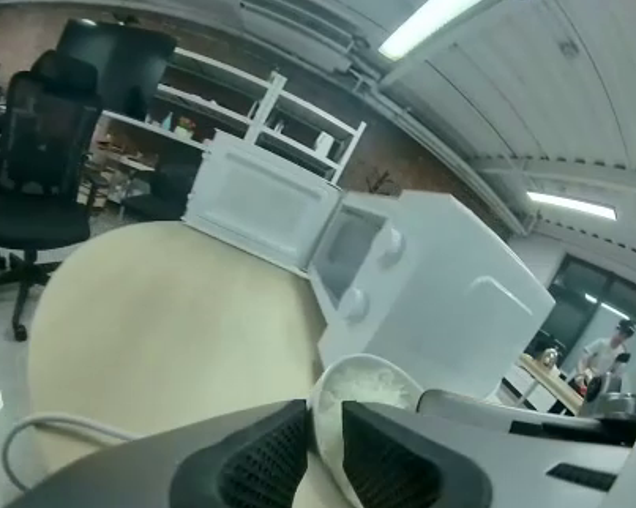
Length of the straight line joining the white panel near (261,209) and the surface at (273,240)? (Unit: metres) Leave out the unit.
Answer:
0.086
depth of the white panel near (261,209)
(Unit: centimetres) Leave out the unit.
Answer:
59.0
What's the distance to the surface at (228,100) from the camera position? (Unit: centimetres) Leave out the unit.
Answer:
259.9
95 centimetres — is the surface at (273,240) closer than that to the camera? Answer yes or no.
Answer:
yes
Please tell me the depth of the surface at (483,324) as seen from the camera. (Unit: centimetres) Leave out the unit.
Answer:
24.1
